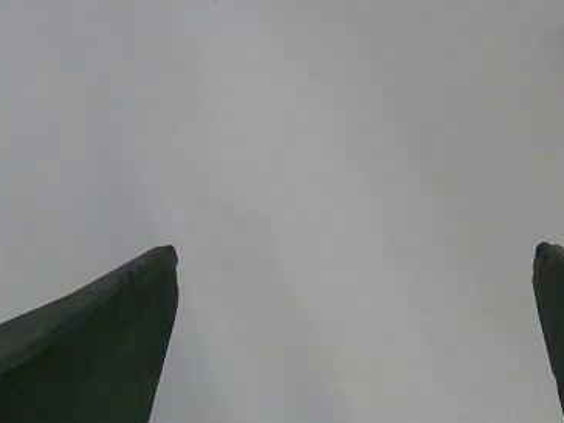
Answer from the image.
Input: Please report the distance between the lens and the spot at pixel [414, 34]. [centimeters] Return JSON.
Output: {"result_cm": 42.9}
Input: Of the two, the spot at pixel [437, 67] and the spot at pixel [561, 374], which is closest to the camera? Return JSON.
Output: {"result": "spot at pixel [561, 374]"}
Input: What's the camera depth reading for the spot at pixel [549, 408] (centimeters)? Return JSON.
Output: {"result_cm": 35.0}
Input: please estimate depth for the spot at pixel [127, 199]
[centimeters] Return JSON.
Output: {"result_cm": 47.4}
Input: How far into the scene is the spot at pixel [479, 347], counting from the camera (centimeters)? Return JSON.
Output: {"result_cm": 37.0}
